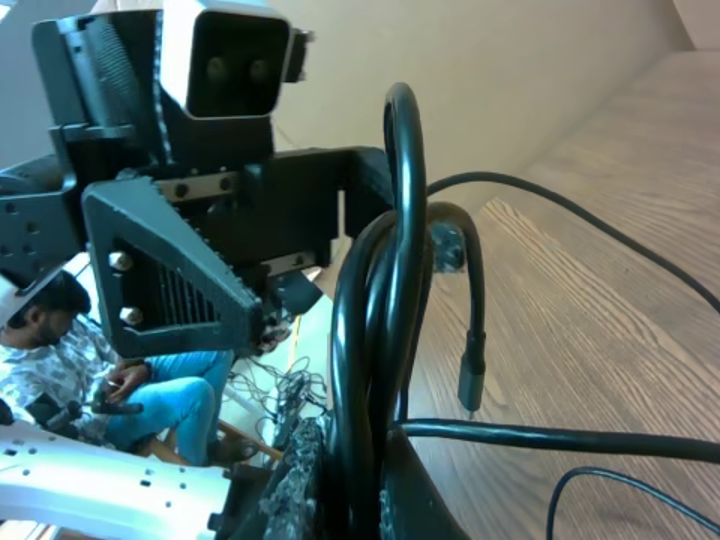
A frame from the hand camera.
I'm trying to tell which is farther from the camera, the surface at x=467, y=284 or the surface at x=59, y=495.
The surface at x=467, y=284
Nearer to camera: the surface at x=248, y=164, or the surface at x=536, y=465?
The surface at x=248, y=164
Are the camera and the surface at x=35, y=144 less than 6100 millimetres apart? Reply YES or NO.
YES
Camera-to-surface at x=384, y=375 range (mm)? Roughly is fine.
84 millimetres
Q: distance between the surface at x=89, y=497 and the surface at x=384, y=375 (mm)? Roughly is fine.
398 millimetres
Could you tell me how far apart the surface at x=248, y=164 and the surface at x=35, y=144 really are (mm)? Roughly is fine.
3466 millimetres
